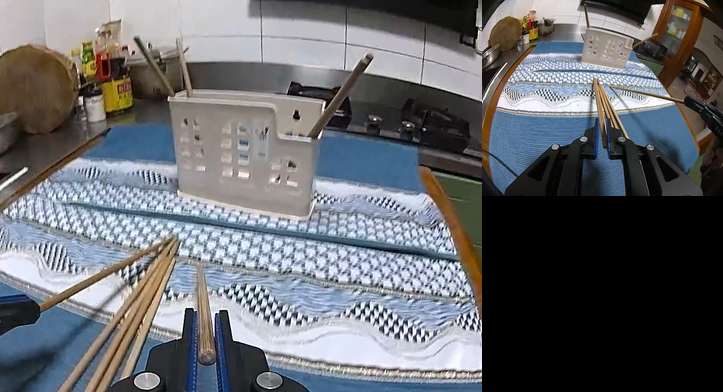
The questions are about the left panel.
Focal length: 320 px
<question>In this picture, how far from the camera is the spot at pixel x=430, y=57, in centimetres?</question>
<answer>105.3 centimetres</answer>
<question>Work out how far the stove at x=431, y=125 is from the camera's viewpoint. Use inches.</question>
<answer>36.3 inches</answer>
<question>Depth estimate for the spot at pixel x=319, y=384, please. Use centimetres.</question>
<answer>21.7 centimetres</answer>
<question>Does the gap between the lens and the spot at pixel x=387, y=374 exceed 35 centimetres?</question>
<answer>no</answer>
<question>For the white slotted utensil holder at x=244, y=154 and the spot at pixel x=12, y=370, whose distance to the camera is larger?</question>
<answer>the white slotted utensil holder at x=244, y=154</answer>
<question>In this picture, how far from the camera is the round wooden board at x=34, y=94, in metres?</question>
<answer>0.817 metres</answer>
